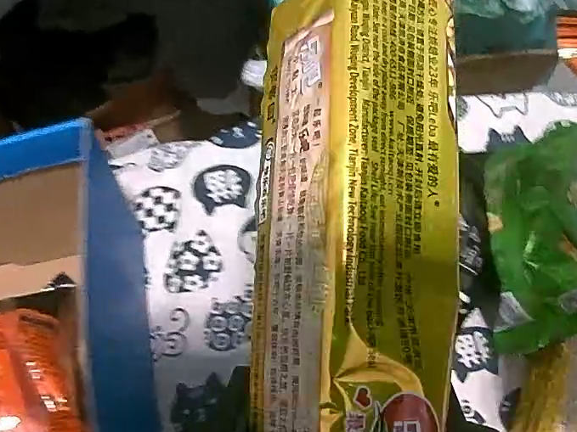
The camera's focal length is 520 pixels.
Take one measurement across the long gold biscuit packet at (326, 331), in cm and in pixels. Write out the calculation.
Actual span ≈ 3.7 cm
Edges: (253, 329), (455, 337)
Apparent span = sqrt((455 - 253)^2 + (337 - 329)^2) = 202 px
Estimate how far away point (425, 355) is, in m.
0.087
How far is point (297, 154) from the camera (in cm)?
9.4
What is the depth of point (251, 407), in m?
0.096
